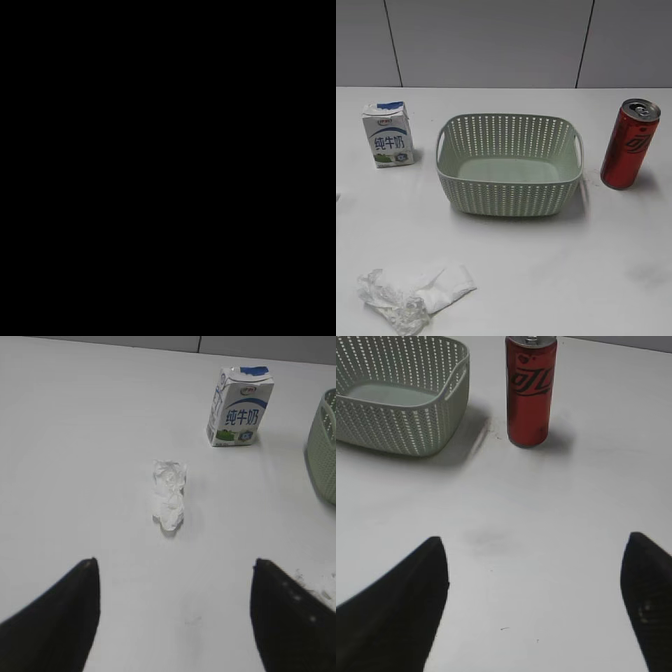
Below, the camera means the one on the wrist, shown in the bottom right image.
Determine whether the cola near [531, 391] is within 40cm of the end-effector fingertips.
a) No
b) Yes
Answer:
b)
